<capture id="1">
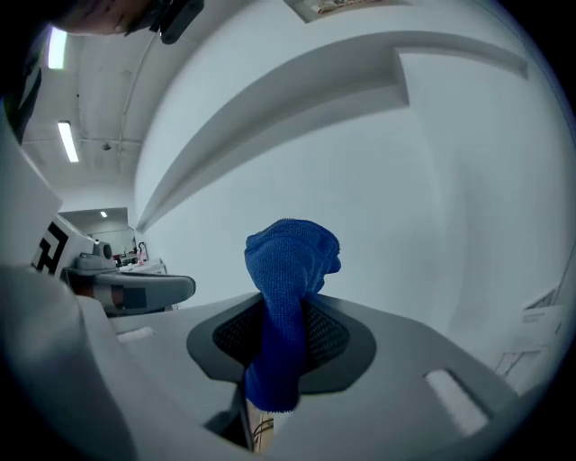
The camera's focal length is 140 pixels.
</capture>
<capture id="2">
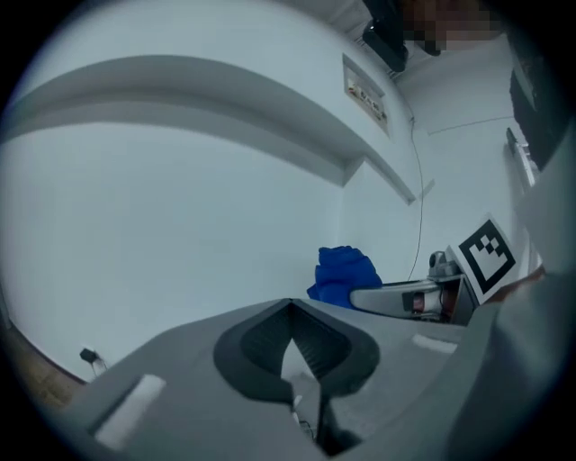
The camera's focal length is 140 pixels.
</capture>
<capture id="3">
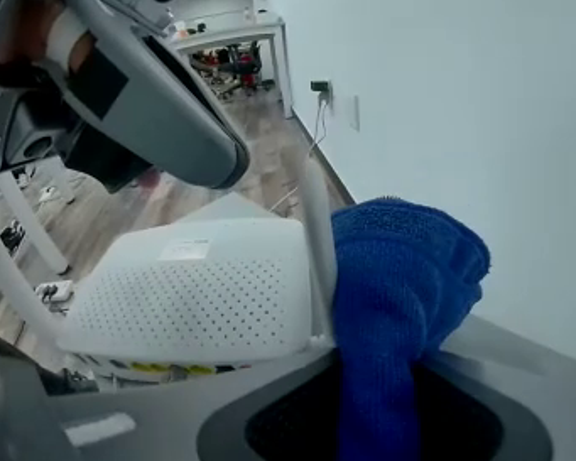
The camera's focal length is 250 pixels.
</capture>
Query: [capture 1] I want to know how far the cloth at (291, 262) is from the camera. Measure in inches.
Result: Somewhere near 3.8 inches.
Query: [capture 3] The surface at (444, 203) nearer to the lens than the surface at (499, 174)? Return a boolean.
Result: False
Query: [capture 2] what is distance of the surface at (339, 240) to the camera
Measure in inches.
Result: It's 24.6 inches away.
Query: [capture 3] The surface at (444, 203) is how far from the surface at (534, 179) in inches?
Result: Straight line: 6.8 inches.
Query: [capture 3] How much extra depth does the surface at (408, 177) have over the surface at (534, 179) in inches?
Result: 10.7 inches.
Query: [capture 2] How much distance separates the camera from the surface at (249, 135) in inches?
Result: Somewhere near 16.8 inches.
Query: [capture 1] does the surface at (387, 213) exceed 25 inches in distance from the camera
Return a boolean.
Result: False
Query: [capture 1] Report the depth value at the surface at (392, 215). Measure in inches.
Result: The camera is 13.0 inches from the surface at (392, 215).
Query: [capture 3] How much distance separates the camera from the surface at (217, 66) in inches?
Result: About 131.2 inches.
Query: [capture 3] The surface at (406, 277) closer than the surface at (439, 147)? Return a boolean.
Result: True
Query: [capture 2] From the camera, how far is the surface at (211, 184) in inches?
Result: The camera is 15.2 inches from the surface at (211, 184).
